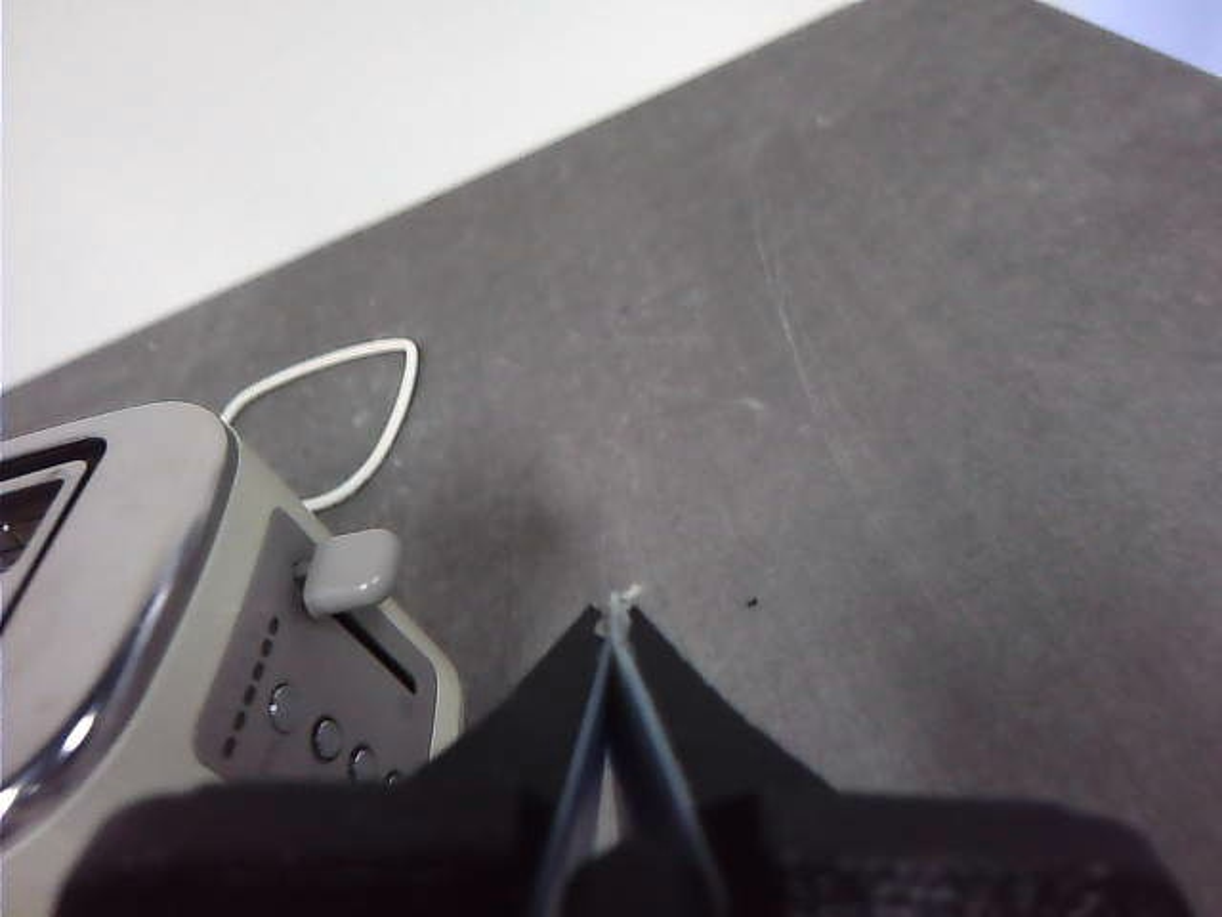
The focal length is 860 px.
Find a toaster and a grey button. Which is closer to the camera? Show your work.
Toaster: at (197, 639), depth ≈ 23.0 cm
Grey button: at (287, 705), depth ≈ 25.5 cm
Compare the depths: 23.0 < 25.5
Closer to the camera: toaster
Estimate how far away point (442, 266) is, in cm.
66.1
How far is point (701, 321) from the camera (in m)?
0.52
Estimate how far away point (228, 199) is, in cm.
71.2
